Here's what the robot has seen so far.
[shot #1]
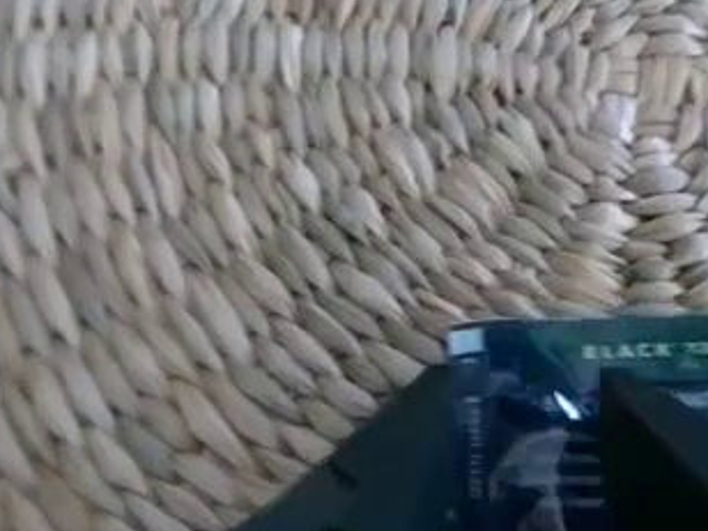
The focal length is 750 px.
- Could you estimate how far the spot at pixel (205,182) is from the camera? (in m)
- 0.110 m
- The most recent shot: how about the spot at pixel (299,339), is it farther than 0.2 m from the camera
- nope
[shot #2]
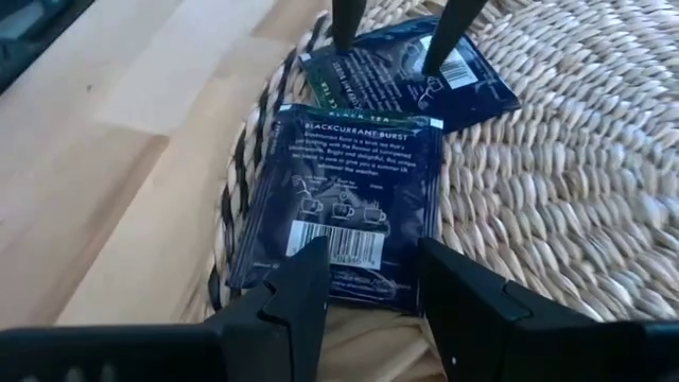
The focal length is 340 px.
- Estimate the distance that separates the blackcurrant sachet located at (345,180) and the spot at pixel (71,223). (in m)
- 0.100 m
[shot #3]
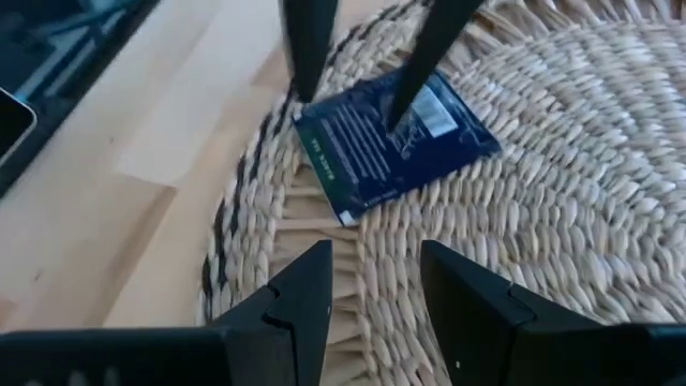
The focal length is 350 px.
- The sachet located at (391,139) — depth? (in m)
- 0.155 m
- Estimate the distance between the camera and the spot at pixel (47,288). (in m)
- 0.151 m
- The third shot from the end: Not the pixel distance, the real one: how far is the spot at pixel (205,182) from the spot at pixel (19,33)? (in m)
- 0.036 m
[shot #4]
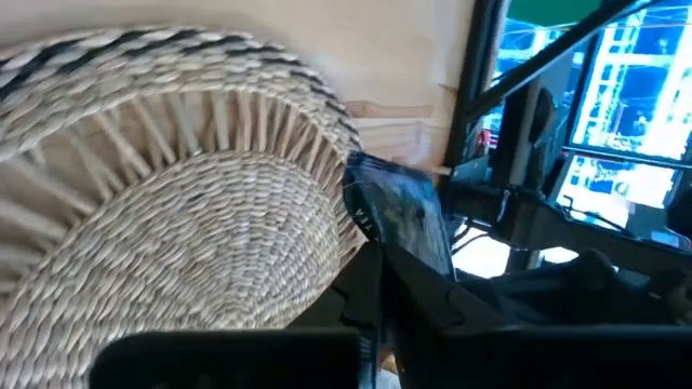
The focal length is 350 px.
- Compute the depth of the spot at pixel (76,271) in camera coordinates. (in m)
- 0.154 m
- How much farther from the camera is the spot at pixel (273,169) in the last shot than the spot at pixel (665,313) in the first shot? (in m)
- 0.134 m
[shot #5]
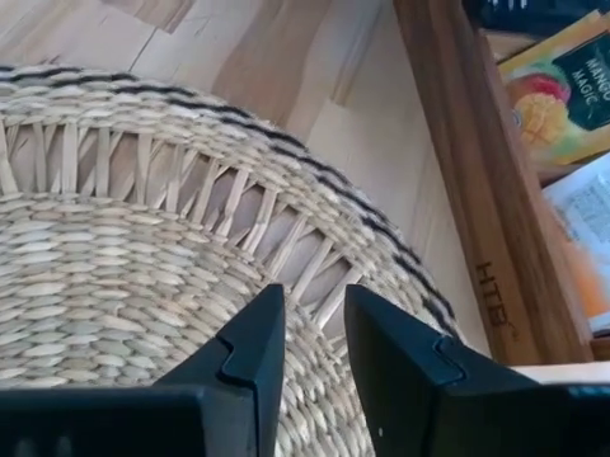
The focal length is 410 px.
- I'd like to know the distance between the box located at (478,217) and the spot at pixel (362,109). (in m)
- 0.084 m
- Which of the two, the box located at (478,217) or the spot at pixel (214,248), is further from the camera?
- the box located at (478,217)
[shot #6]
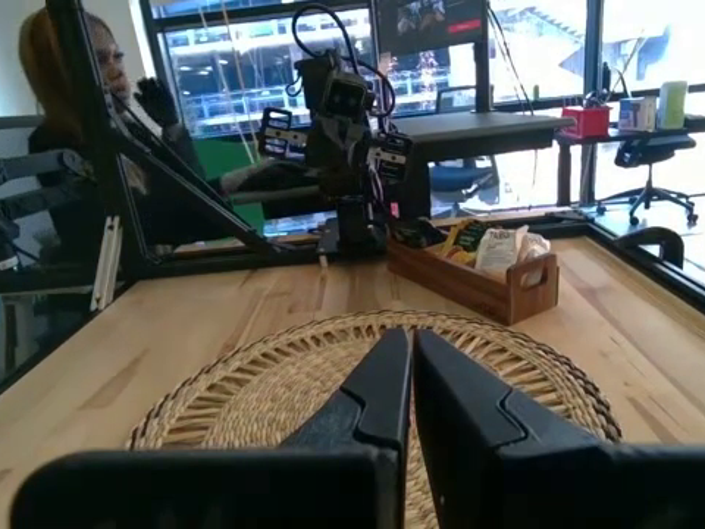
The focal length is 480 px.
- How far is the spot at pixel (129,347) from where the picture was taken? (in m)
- 0.556 m
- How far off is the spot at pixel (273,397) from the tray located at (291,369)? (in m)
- 0.045 m
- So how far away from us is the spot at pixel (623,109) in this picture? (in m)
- 2.197 m
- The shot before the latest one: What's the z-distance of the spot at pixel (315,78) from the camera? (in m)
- 0.229 m
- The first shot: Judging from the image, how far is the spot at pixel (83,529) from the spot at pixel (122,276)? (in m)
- 0.032 m
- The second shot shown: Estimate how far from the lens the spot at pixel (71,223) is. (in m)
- 0.123 m
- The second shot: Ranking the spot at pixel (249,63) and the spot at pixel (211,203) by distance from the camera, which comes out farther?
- the spot at pixel (249,63)
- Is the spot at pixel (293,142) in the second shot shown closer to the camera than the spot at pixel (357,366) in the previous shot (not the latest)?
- nope
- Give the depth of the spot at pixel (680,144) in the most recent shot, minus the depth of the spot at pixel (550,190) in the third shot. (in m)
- 2.940 m
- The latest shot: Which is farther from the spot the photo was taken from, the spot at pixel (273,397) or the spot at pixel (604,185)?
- the spot at pixel (604,185)
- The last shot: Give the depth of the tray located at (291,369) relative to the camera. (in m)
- 0.460 m
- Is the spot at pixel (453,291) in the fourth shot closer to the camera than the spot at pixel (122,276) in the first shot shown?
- yep
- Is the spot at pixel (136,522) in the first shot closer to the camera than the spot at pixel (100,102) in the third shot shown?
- yep
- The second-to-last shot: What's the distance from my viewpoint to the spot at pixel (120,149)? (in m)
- 0.177 m
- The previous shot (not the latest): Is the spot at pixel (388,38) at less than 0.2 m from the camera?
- nope
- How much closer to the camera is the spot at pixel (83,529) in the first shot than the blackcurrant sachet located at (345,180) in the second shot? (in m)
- 0.022 m
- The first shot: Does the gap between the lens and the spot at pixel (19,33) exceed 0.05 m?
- yep
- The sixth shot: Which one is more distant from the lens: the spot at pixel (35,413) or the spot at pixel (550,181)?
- the spot at pixel (550,181)
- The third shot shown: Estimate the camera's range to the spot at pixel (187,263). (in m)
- 0.148 m
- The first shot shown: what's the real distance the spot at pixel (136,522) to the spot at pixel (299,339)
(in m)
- 0.030 m
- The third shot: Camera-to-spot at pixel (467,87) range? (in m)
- 0.171 m
